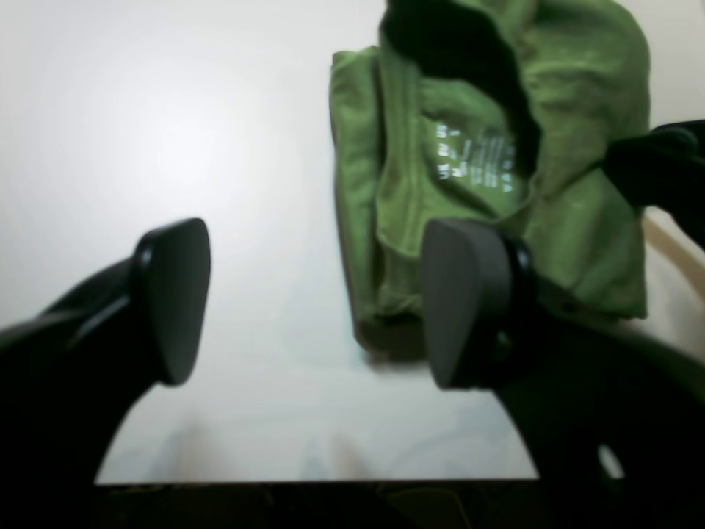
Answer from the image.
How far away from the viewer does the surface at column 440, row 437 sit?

220 mm.

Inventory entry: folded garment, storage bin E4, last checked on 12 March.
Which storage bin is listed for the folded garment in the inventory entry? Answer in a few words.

Storage bin E4

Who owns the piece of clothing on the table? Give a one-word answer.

Unknown

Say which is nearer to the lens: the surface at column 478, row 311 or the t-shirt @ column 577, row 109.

The surface at column 478, row 311.

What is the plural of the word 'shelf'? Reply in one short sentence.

The plural of 'shelf' is 'shelves'.

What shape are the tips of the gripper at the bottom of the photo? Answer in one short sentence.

They are flat pads with rounded corners.

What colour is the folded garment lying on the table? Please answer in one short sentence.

The folded garment is green.

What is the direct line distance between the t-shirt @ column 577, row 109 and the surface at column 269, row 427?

236 mm.

